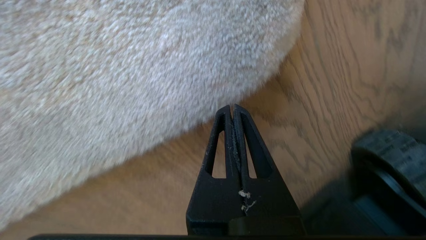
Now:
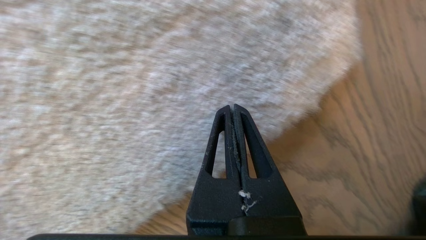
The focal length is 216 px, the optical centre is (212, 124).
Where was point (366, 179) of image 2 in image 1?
[315, 129]
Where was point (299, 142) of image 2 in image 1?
[264, 94]
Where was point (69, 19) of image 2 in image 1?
out of view
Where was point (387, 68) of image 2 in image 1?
[332, 45]
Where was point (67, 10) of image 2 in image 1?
out of view
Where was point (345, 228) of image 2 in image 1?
[298, 168]
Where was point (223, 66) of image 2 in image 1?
[213, 33]
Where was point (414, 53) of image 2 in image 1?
[352, 35]
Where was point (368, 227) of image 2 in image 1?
[316, 169]
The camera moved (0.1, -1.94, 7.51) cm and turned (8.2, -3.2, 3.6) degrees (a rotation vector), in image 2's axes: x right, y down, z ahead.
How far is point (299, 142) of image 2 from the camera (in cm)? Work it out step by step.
Same point in image 1: (264, 94)
Lens distortion: small
Corrected for the turn = (264, 94) rotated by (-8.2, 3.2, -3.6) degrees = (275, 121)
Parallax in x = 275 − 299 = -24 px
Pixels from centre = 275 − 212 = 63 px
Depth = (focal length × move right − pixels from centre × move ahead) / parallax = (216 × 0.1 − 63 × 7.51) / (-24) = (21.6 − 473.13) / (-24) = -451.53 / (-24) = 18.8 cm
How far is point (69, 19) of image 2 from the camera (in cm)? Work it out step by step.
Same point in image 1: out of view, so can't triangulate
Depth by eye ≈ 9.6 cm
